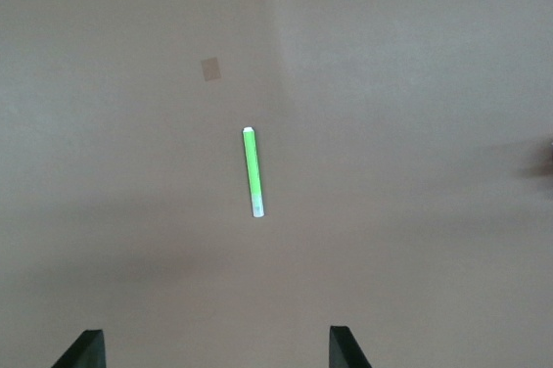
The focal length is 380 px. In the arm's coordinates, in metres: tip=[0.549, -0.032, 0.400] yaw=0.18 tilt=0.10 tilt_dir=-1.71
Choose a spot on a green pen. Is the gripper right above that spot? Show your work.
Green pen: at (250, 133)
Going straight down, the gripper lands at: (244, 183)
Offset right in the picture ≈ 0.010 m
Offset up in the picture ≈ 0.073 m
Picture right, in the arm's axes = (cos(yaw), sin(yaw)) = (cos(0.18), sin(0.18)) = (0.984, 0.179)
Picture up, in the arm's axes = (-sin(yaw), cos(yaw)) = (-0.179, 0.984)
Move = offset right × picture right + offset up × picture up = 0.010 × (0.984, 0.179) + 0.073 × (-0.179, 0.984) = (-0.003, 0.074) m
Target = tip + move = (0.549, -0.032) + (-0.003, 0.074) = (0.546, 0.042) m
Length of the move = √((-0.003)² + 0.074²) = 0.074 m
Lined up (within 0.02 m)? 0.074 ≥ 0.02, so no
